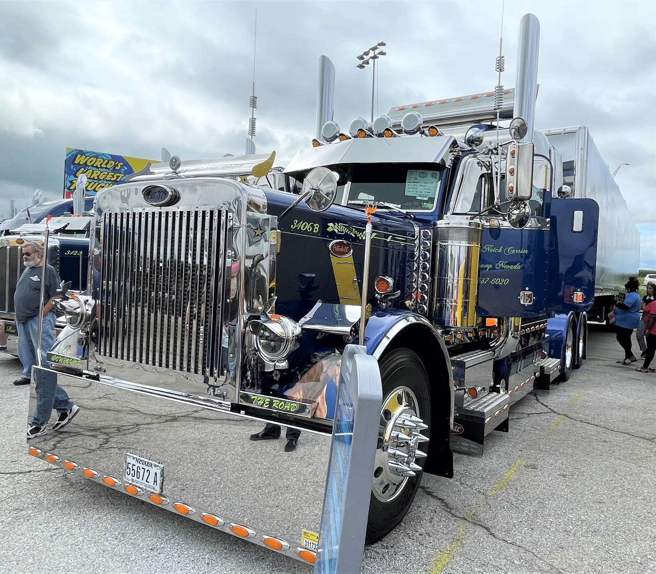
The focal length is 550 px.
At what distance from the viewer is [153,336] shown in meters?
2.97

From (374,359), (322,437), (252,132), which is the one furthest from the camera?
(252,132)

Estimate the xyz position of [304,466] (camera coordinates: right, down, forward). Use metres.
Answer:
(-0.11, 0.82, 2.49)

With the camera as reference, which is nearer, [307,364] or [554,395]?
[307,364]

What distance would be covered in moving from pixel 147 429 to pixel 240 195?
1.34 metres

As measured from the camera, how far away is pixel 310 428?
8.27 ft

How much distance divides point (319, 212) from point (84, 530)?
2.28 meters

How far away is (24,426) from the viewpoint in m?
5.10

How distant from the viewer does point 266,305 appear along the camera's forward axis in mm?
2775

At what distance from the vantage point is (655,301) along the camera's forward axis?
956cm

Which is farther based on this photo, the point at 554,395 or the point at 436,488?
the point at 554,395

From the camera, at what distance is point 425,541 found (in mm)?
3170

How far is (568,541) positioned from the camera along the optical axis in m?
3.24

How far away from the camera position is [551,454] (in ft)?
15.9

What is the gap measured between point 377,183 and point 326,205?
207 cm

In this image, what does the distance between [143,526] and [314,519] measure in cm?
130

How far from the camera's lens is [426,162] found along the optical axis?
4547 millimetres

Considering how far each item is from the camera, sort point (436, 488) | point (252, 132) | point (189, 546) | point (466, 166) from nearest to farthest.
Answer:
point (189, 546)
point (436, 488)
point (466, 166)
point (252, 132)

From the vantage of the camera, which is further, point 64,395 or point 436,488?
point 436,488

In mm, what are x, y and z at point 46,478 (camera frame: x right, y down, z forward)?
(-2018, 1367, 3906)

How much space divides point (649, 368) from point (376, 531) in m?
9.14

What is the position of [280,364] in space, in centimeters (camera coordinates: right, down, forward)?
(-23, 39, 270)

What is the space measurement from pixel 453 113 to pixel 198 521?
536 centimetres
